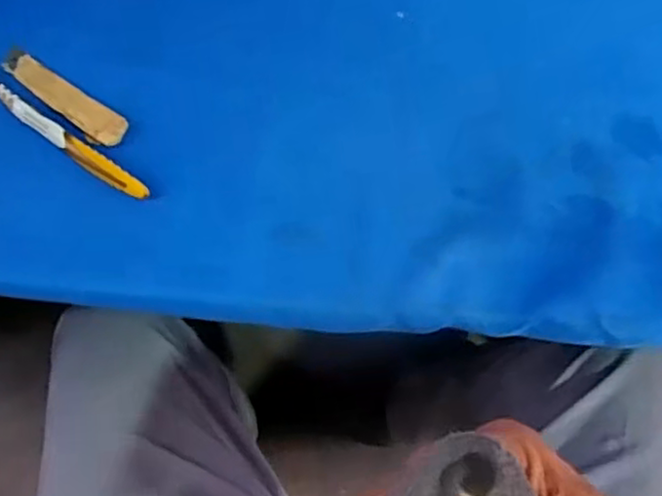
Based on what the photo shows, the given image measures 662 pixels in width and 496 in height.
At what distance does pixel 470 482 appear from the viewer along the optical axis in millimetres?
270

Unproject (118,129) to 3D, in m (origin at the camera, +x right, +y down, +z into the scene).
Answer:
(-0.136, -0.075, 0.424)

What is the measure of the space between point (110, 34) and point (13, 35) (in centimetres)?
6.7

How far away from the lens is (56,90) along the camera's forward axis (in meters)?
0.434

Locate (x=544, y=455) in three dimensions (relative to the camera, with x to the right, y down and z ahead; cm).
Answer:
(8.6, 8.5, 28.7)

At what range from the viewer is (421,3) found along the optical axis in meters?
0.485

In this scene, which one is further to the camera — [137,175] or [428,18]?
[428,18]

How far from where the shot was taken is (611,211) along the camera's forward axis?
16.49 inches

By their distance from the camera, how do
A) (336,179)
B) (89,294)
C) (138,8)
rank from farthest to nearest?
(138,8) > (336,179) > (89,294)

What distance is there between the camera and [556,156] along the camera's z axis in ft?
1.427

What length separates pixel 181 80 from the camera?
1.468 feet

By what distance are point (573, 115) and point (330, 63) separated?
15.9cm

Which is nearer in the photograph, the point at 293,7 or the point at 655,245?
the point at 655,245

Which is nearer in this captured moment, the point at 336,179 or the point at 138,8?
the point at 336,179

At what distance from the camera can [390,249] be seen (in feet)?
1.309

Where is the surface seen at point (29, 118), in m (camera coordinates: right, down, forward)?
(-0.192, -0.082, 0.418)

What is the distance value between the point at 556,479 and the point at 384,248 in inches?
6.34

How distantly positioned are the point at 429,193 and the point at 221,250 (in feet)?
0.419

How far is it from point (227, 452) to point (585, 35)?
0.384 m

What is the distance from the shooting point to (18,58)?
1.462 ft

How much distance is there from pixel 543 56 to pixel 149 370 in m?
0.354

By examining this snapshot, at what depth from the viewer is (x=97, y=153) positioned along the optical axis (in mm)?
412

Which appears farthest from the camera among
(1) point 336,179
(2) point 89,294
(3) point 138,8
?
(3) point 138,8
